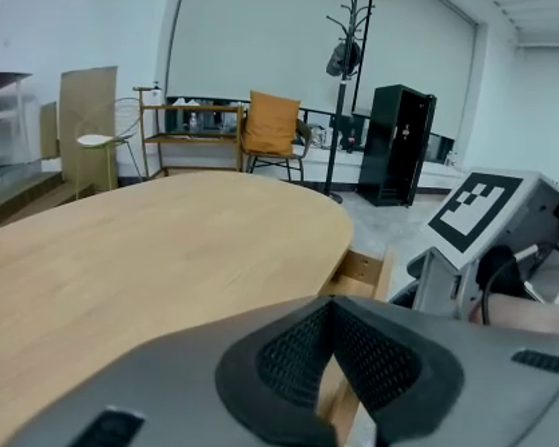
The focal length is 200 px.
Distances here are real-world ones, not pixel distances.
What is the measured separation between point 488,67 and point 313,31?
247.3cm

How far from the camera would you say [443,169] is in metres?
2.05

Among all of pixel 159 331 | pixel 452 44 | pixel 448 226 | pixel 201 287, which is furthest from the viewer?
pixel 452 44

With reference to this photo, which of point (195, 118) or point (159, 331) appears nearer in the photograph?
point (159, 331)

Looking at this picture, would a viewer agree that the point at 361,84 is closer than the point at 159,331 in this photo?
No

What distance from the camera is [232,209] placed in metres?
0.39

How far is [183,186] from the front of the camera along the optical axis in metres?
0.48

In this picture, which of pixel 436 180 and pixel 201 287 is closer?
pixel 201 287

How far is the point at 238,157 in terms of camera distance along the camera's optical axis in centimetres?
136.4

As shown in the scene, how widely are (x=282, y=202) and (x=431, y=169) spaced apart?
98.64 inches

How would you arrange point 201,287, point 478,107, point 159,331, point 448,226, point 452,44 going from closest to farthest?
point 448,226 → point 159,331 → point 201,287 → point 452,44 → point 478,107

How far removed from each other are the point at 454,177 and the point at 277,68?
2.60 m

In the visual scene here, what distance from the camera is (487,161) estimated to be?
6.375ft

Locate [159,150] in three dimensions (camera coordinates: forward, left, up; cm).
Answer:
(151.7, 97.6, 54.6)

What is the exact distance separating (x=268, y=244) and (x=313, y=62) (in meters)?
1.90

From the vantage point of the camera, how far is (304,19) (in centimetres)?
126.7

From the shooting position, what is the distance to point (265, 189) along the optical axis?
50.3cm

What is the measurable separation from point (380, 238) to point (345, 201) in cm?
61.1

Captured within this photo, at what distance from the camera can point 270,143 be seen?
54.59 inches

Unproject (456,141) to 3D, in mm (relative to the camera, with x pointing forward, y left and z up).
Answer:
(1959, -2408, 1117)

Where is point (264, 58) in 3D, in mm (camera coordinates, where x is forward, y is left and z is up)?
(1431, 204, 1387)

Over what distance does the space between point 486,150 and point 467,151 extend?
0.51 metres

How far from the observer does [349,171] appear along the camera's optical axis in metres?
1.84
